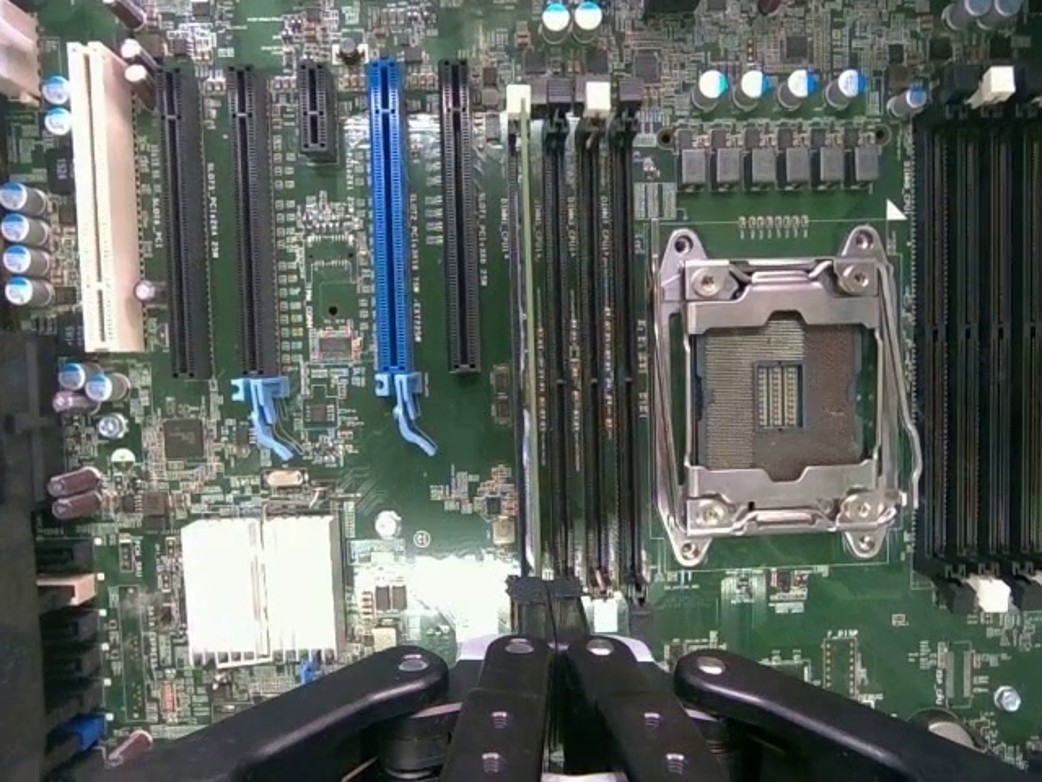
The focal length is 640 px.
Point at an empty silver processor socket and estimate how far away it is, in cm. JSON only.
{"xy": [785, 396], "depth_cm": 19.6}
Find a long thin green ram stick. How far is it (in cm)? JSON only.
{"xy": [525, 326], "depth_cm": 18.7}
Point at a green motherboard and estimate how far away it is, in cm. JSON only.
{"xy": [425, 540], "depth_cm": 19.9}
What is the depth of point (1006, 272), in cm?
19.7
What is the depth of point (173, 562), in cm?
19.8
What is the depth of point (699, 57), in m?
0.194
